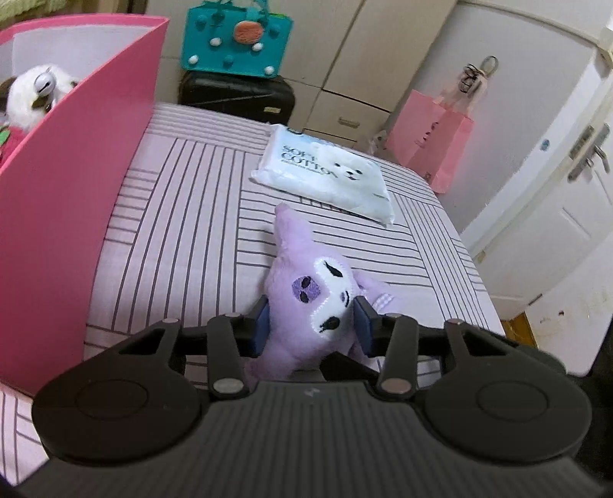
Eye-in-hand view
Question: Find the distance between the purple plush near (307, 303) and the pink box near (77, 192). [cm]
Answer: 12.6

Question: Which has the lower depth value, the pink box near (77, 192) or the purple plush near (307, 303)?
Answer: pink box

Question: Now determine: the spot at (345, 217) or the spot at (543, 307), which is farther from the camera?
Answer: spot at (543, 307)

Question: hey which is further back, the spot at (80, 255) or the spot at (428, 149)
Answer: spot at (428, 149)

Question: How far is the spot at (80, 255) from the spot at (543, 307) in cm?
Answer: 183.5

